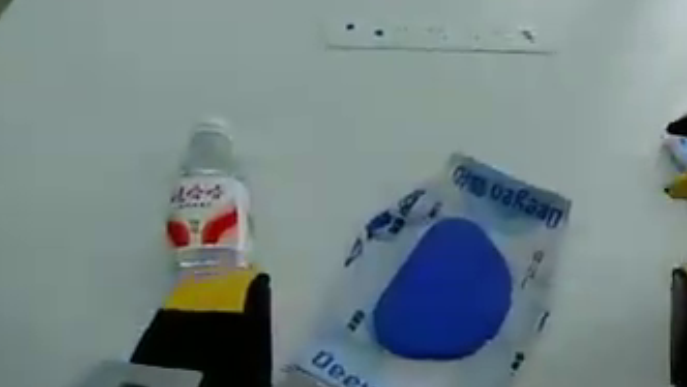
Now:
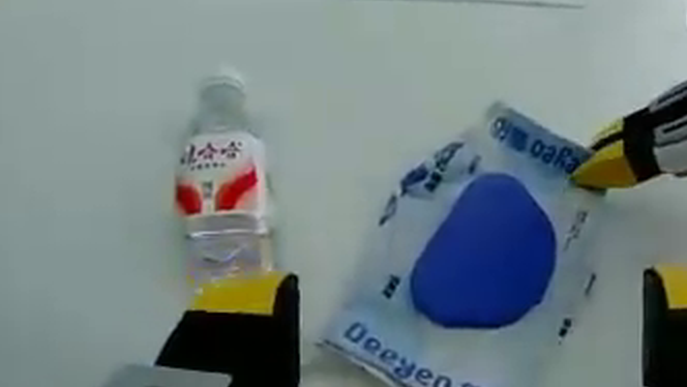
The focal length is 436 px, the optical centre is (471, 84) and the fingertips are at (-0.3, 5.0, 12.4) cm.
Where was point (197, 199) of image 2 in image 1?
[185, 234]
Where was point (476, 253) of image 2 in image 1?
[435, 291]
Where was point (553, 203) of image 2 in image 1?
[510, 245]
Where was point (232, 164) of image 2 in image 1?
[216, 204]
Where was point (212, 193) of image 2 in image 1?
[198, 229]
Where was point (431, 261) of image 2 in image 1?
[393, 298]
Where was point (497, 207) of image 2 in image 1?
[456, 249]
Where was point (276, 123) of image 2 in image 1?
[259, 165]
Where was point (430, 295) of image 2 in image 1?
[391, 328]
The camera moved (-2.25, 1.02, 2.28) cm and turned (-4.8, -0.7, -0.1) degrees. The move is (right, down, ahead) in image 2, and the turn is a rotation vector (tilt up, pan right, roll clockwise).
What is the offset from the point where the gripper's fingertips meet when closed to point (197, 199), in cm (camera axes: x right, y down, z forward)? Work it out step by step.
Same point in image 1: (185, 234)
Lens distortion: too large to triangulate
Depth ≈ 16.6 cm
Right of the camera ≈ -12.5 cm
Down from the camera ≈ 5.3 cm
Offset = (right, down, depth) - fingertips = (-12.5, 5.3, 16.6) - (-0.3, 5.0, 12.4) = (-12.2, 0.3, 4.2) cm
Between the fingers? no
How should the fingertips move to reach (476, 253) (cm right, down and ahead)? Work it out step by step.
Same point in image 1: (435, 291)
Lens distortion: too large to triangulate
Depth ≈ 23.8 cm
Right of the camera ≈ 0.3 cm
Down from the camera ≈ 9.7 cm
Offset = (right, down, depth) - fingertips = (0.3, 9.7, 23.8) - (-0.3, 5.0, 12.4) = (0.6, 4.7, 11.4) cm
Between the fingers? no
